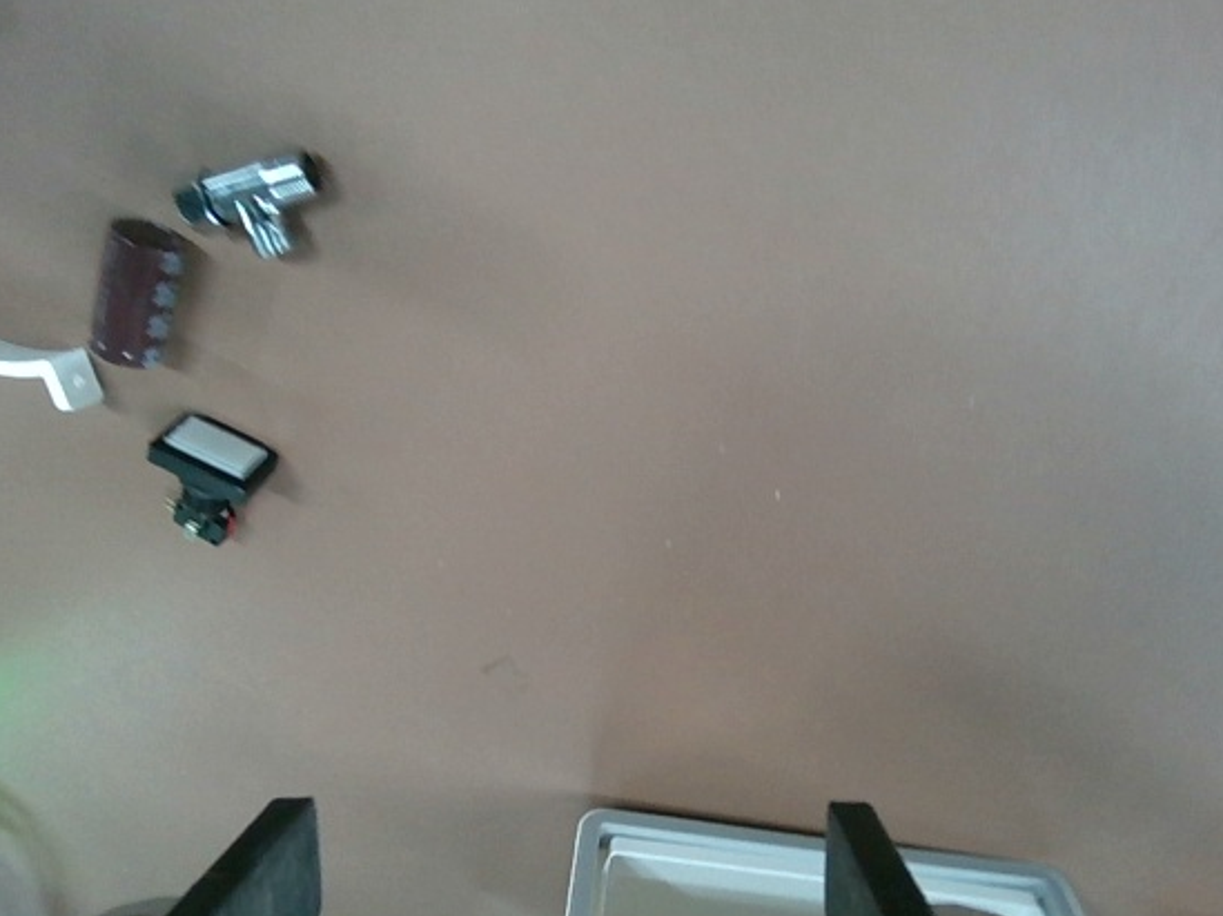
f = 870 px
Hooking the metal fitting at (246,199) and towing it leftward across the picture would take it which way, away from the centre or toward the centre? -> away from the centre
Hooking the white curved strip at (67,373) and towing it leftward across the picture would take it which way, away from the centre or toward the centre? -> away from the centre
